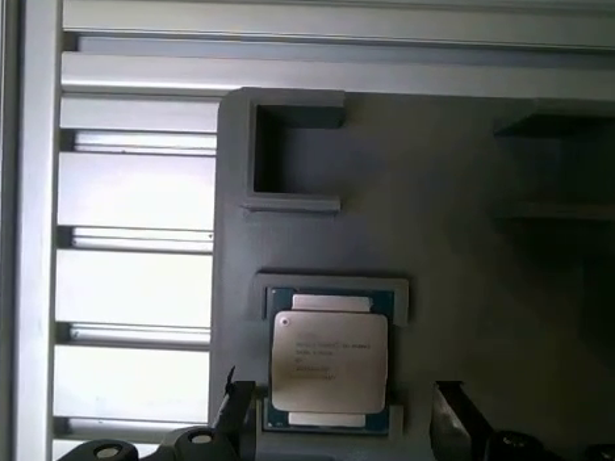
Looking through the camera, pixel 522,342 is about 203 mm away.
In camera coordinates, pixel 355,318 has a depth of 189 mm.
The segment joining pixel 325,71 and pixel 605,426 has a length of 180 mm.
Pixel 195,286 and pixel 339,216 sit about 65 mm from each other.
The estimated depth of pixel 605,426 from the camera is 204 mm.
Measured from the camera, pixel 50,110 is 210 mm away.
